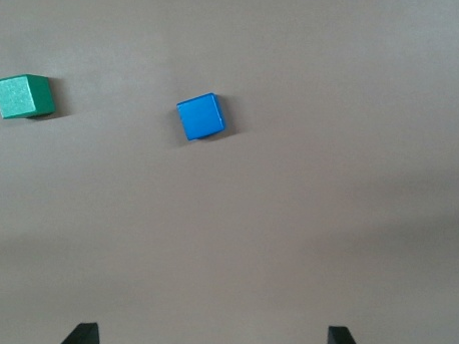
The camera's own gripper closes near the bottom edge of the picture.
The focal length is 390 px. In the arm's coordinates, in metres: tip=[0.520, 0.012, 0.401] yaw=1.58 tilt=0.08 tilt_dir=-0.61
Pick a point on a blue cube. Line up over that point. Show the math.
Blue cube: pixel (201, 115)
Spot straight below the gripper: (245, 183)
Offset right in the image ~ -0.053 m
Offset up in the image ~ 0.095 m
Image right, in the arm's axes = (cos(yaw), sin(yaw)) = (cos(1.58), sin(1.58)) = (-0.009, 1.000)
Image up, in the arm's axes = (-sin(yaw), cos(yaw)) = (-1.000, -0.009)
Move = offset right * image right + offset up * image up = -0.053 * (-0.009, 1.000) + 0.095 * (-1.000, -0.009) = (-0.095, -0.054) m
Target = tip + move = (0.520, 0.012) + (-0.095, -0.054) = (0.425, -0.042) m
Distance to move = sqrt((-0.095)**2 + (-0.054)**2) = 0.109 m
Lined up to begin with (within 0.02 m)? 0.109 >= 0.02, so no
